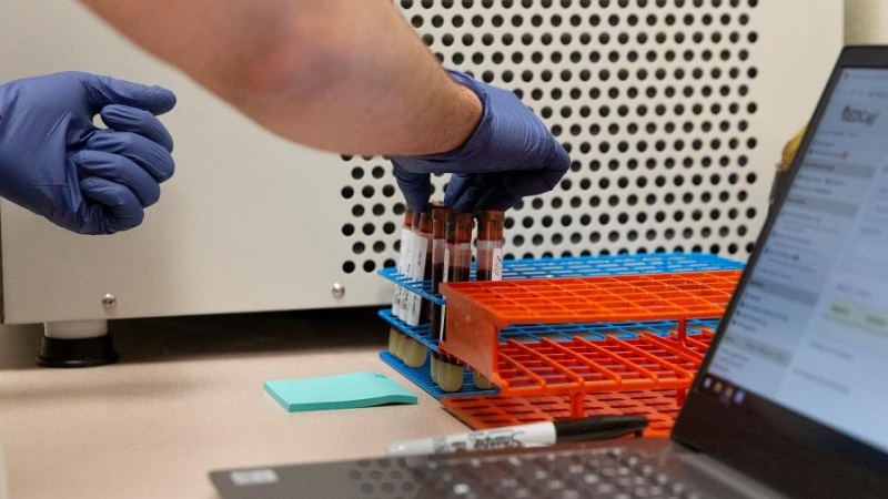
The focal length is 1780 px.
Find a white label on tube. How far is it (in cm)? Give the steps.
Location: (417, 276)
Edges: (413, 325), (421, 235)
Apparent span = √((421 − 413)² + (325 − 235)²) = 90 px
Physical span ≈ 5.5 cm
Distance from the camera = focal length × physical span ÷ apparent span = 1780 × 5.5 ÷ 90 = 108.8 cm
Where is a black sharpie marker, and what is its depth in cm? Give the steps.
Location: (524, 436)
Edges: (389, 449), (646, 423)
Apparent span = √((646 − 389)² + (449 − 423)²) = 258 px
Physical span ≈ 12.6 cm
Distance from the camera = focal length × physical span ÷ apparent span = 1780 × 12.6 ÷ 258 = 86.9 cm
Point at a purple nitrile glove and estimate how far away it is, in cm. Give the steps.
Location: (490, 156)
Edges: (401, 190), (552, 136)
Apparent span = √((552 − 401)² + (190 − 136)²) = 160 px
Physical span ≈ 9.4 cm
Distance from the camera = focal length × physical span ÷ apparent span = 1780 × 9.4 ÷ 160 = 104.6 cm
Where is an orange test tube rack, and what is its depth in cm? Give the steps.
Location: (581, 353)
Edges: (441, 342), (720, 315)
Apparent span = √((720 − 441)² + (342 − 315)²) = 280 px
Physical span ≈ 15.6 cm
Distance from the camera = focal length × physical span ÷ apparent span = 1780 × 15.6 ÷ 280 = 99.2 cm
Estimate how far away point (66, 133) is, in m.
1.062
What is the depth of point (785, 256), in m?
0.845
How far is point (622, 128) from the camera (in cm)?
118.3
